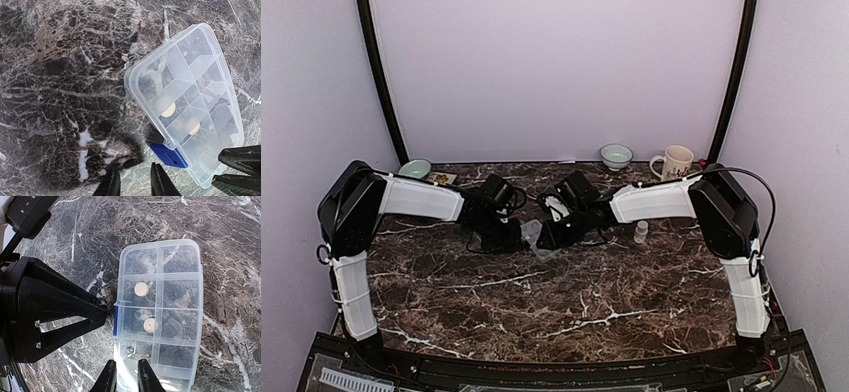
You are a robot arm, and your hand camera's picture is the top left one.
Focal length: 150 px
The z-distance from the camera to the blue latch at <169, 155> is ninety-two millimetres.
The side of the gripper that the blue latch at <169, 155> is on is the right.
